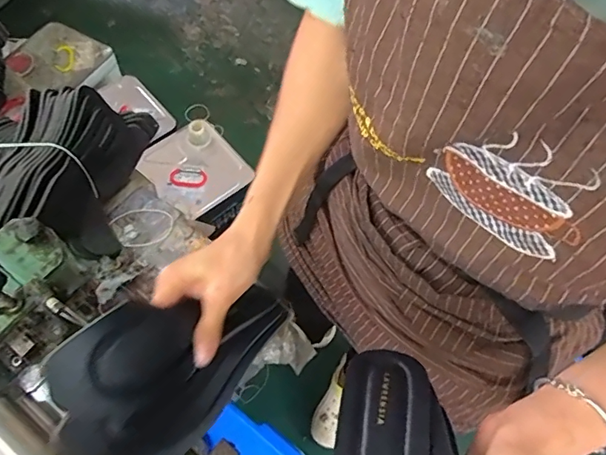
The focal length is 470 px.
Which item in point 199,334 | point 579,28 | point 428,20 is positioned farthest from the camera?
point 199,334

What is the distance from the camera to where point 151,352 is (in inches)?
13.45

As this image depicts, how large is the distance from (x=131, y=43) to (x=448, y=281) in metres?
1.865

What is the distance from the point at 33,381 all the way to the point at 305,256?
331 mm

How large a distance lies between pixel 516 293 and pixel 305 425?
1.010m

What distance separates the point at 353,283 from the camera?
0.491 m

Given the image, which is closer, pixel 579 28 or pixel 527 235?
pixel 579 28

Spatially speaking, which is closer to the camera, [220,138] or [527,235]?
[527,235]

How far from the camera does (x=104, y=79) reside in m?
1.281

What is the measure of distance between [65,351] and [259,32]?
1767 millimetres

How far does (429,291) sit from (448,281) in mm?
19

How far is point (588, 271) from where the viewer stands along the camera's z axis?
0.248 m

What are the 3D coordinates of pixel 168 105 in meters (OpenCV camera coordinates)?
(-0.476, -0.428, 1.651)

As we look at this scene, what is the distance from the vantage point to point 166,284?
0.371 meters

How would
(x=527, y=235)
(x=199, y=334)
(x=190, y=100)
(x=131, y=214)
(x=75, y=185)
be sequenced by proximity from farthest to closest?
(x=190, y=100) → (x=131, y=214) → (x=75, y=185) → (x=199, y=334) → (x=527, y=235)

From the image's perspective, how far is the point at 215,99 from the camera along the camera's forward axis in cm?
171.5

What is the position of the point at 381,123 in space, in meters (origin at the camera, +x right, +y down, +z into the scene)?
(0.043, -0.058, 0.264)

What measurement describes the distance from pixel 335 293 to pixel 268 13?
1.608 metres

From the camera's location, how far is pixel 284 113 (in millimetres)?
394

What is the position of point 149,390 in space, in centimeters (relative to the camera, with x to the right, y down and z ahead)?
(-11.0, 11.7, 33.7)

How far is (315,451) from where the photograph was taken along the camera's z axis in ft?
3.862

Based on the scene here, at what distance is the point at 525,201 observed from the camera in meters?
0.250
